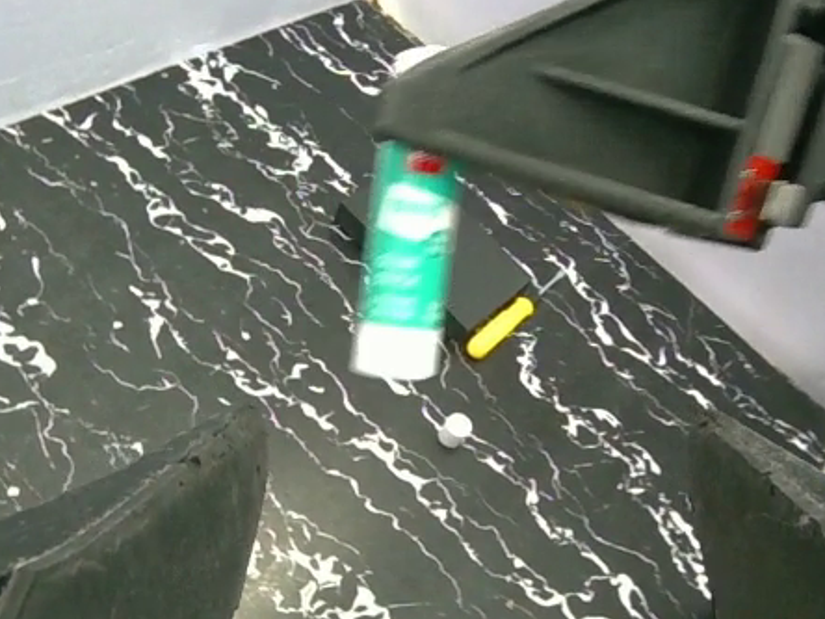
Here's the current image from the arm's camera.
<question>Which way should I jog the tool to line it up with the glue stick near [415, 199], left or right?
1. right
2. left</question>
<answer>2</answer>
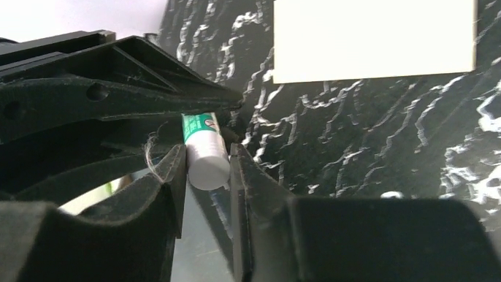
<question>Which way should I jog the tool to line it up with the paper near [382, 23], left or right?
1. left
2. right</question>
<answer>2</answer>
